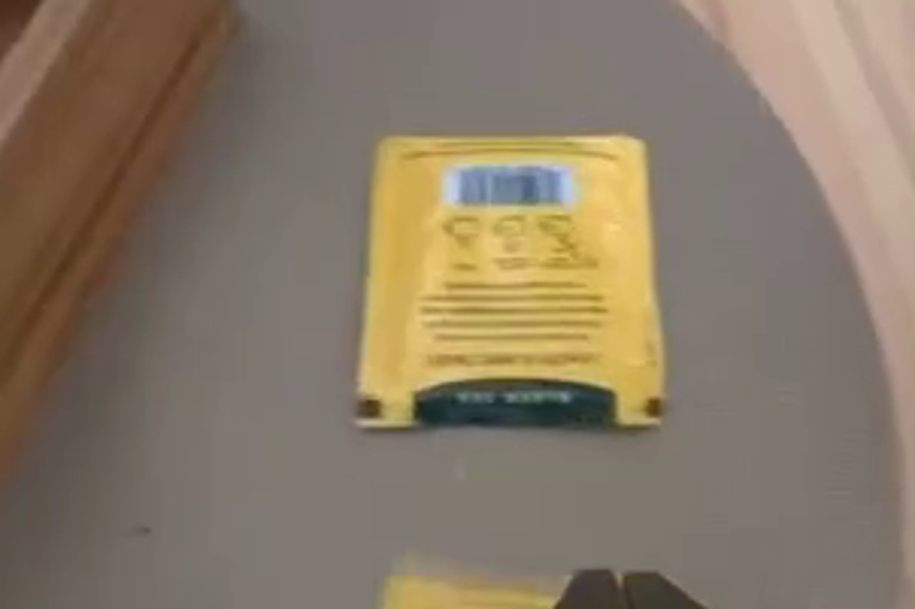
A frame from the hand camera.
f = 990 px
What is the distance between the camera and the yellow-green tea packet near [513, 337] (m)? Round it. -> 0.21 m.
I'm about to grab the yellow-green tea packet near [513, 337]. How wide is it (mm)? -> 64 mm.
